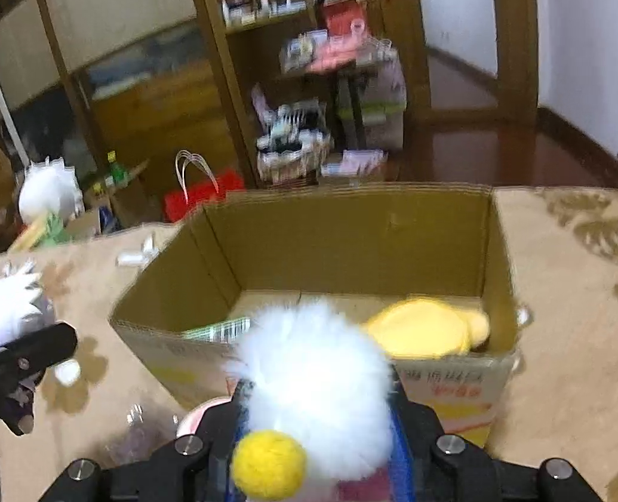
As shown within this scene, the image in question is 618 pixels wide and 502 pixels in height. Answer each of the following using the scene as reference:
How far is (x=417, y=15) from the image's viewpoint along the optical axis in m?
1.500

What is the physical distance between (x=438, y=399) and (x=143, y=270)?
212 mm

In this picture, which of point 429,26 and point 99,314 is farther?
point 429,26

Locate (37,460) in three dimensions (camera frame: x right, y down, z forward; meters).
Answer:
(-0.268, 0.195, 0.240)

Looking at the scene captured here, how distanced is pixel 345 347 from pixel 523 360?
0.702 ft

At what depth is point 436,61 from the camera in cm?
182.0

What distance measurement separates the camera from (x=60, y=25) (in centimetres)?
103.5

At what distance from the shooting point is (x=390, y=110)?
1450mm

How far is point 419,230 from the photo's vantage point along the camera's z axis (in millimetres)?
269

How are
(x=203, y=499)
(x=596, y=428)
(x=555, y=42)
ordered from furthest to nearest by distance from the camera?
(x=555, y=42) → (x=596, y=428) → (x=203, y=499)

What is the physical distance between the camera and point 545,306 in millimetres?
266

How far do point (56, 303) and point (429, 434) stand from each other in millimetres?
548

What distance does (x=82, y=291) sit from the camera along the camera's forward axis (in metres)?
0.457

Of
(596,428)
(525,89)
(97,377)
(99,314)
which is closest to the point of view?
(596,428)

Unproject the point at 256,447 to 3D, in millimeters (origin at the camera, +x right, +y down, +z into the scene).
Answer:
(-11, 41, 68)

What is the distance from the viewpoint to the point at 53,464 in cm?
23.8

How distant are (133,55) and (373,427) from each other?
64.35 inches

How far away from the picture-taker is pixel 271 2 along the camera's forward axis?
1231 mm

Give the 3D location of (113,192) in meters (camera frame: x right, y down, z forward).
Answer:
(-0.662, -0.209, 1.118)

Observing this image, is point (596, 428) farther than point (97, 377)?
No

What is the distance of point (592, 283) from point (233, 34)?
4.391ft

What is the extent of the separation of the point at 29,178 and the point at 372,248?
1.160 m

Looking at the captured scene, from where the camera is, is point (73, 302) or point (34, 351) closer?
point (34, 351)
